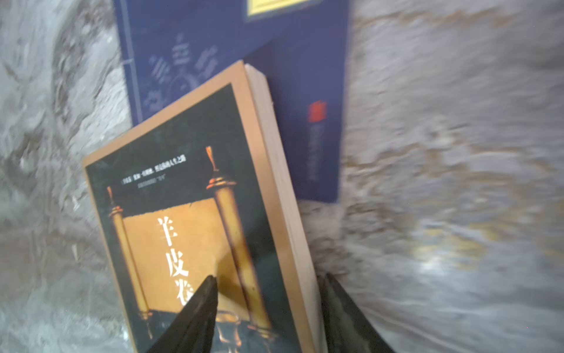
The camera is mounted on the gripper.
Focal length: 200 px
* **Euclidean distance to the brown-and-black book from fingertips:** 6.1 cm
